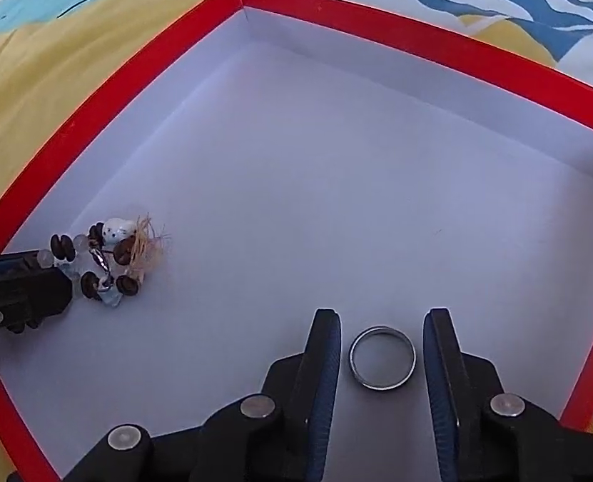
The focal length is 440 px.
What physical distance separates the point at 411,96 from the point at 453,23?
5.6 centimetres

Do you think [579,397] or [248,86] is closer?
[579,397]

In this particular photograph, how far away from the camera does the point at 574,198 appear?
13.6cm

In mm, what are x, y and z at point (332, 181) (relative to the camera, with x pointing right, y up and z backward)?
(13, 22, -163)

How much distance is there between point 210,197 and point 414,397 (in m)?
0.106

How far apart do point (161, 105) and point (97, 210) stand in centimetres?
5.8

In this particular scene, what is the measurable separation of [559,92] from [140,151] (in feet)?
0.590

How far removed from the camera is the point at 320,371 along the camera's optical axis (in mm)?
93

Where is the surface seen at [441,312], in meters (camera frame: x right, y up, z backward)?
(0.038, -0.020, -0.112)

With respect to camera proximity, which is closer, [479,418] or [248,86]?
[479,418]

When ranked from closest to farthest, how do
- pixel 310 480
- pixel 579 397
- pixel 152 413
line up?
pixel 310 480
pixel 579 397
pixel 152 413

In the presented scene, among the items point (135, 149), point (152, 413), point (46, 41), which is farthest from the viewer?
point (46, 41)

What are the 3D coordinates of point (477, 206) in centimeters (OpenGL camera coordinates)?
(6.3, 1.2, -14.4)

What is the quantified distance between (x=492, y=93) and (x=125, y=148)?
162mm

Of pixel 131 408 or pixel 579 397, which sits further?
pixel 131 408

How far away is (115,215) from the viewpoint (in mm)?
178

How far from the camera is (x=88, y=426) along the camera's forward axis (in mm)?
130

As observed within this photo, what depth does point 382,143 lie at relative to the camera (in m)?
0.168

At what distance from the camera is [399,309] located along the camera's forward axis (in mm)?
132

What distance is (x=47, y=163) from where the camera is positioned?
0.555 ft

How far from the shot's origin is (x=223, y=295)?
147 mm

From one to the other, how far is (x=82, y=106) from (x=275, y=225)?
4.07 inches

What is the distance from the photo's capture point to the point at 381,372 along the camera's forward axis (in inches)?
4.81
